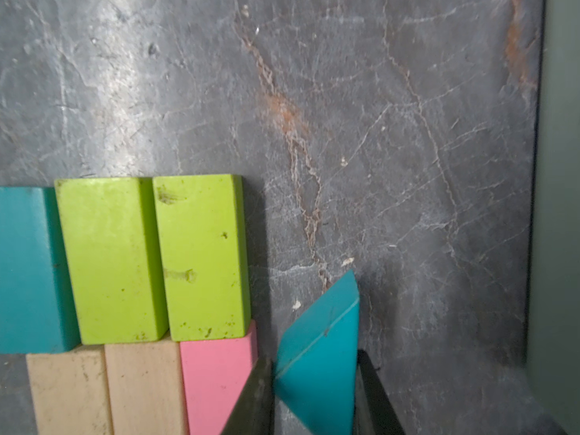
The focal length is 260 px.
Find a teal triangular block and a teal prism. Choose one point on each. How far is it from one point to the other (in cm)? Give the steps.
Teal triangular block: at (315, 366), depth ≈ 8.0 cm
Teal prism: at (13, 216), depth ≈ 9.4 cm
Offset in the image plane ≈ 11.7 cm
Depth offset = 9.4 − 8.0 = 1.4 cm
Distance = √(offset in the image plane² + depth offset²) = √(11.7² + 1.4²) = 11.8 cm
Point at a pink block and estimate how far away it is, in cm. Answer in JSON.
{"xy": [216, 361], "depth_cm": 10.8}
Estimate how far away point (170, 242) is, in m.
0.099
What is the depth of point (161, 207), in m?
0.097
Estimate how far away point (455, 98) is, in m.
0.112
